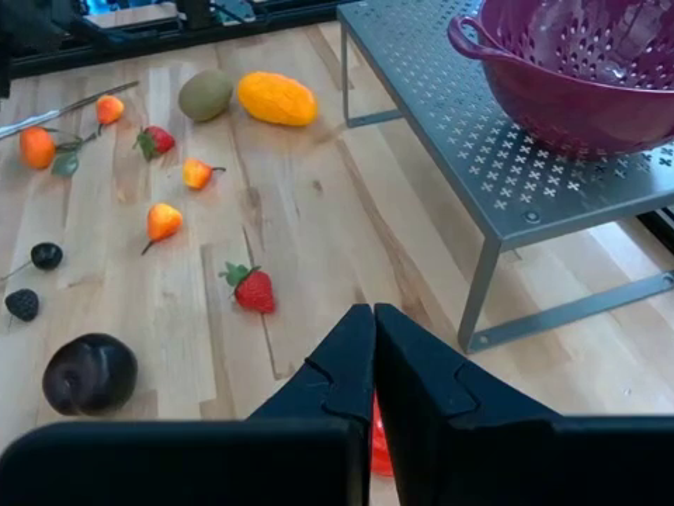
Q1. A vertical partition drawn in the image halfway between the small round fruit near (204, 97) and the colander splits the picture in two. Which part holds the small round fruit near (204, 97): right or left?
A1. left

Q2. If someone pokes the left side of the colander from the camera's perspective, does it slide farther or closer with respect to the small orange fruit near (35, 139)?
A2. farther

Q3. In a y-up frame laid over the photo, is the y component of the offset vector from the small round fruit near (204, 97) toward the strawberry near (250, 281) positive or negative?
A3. negative

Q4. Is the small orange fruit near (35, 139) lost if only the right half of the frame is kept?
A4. yes

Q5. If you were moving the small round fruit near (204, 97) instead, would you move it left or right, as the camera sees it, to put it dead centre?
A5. right

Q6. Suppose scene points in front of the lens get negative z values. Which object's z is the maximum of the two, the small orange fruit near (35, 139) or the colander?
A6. the colander

